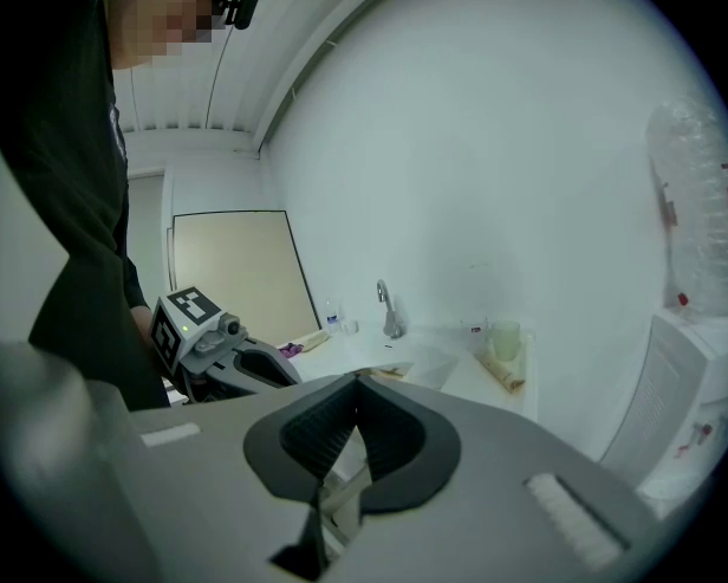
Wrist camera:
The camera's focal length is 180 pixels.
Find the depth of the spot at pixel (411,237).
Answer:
Roughly 690 millimetres from the viewpoint.
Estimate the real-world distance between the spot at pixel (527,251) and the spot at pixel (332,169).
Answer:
The distance is about 1038 millimetres.
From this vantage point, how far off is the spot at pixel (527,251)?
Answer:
Roughly 416 millimetres from the viewpoint.
